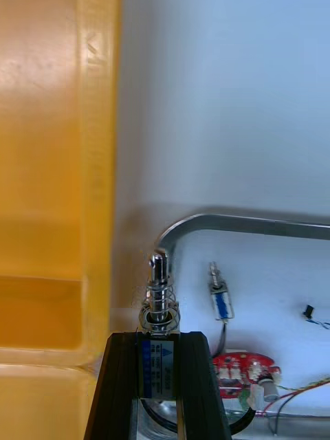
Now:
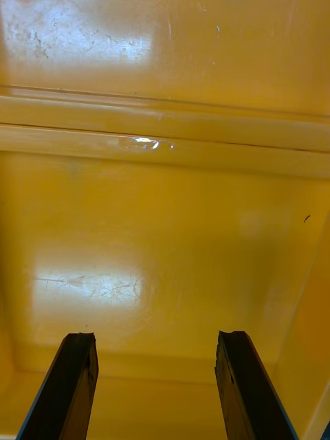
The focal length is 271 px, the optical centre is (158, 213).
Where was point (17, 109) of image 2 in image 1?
out of view
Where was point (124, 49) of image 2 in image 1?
out of view
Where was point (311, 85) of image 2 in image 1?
[34, 258]
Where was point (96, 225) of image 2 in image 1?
out of view
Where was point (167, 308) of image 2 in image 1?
out of view
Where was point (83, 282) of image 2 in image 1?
out of view
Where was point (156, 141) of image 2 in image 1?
out of view
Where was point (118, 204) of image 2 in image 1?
out of view
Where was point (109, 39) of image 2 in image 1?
out of view
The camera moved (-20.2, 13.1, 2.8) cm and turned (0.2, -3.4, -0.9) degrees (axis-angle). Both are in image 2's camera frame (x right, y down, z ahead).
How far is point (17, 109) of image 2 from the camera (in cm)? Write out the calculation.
Same point in image 1: out of view, so can't triangulate
Depth by eye ≈ 14.8 cm
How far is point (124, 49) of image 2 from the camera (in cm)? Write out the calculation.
Same point in image 1: out of view, so can't triangulate
Depth by eye ≈ 19.3 cm
